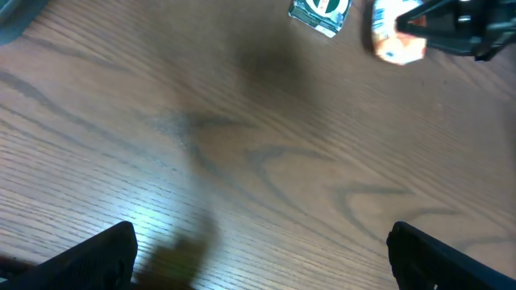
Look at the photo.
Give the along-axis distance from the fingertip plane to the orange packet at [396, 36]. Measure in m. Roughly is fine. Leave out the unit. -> 0.24
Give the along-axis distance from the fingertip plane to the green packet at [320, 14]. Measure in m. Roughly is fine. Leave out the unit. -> 0.25
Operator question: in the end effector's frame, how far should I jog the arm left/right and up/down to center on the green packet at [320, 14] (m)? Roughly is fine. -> right 0.07, up 0.08
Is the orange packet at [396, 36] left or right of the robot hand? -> right
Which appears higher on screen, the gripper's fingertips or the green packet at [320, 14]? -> the green packet at [320, 14]
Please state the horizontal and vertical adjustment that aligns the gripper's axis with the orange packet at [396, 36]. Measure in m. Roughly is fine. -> right 0.15, up 0.05
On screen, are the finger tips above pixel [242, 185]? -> no
